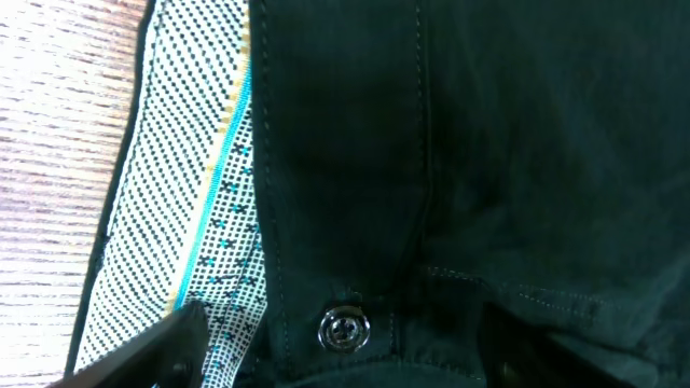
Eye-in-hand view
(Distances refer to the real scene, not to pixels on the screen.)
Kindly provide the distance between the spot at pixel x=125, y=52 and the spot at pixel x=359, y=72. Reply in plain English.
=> Estimated: 5.6cm.
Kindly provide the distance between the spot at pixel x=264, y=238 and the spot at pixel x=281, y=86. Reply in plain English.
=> Estimated: 4.0cm.
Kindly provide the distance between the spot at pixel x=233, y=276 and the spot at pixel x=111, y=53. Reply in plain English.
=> Estimated: 6.0cm.
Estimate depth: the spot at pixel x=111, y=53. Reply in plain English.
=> Around 7.6cm.
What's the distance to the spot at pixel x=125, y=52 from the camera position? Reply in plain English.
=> Roughly 7.7cm from the viewpoint.
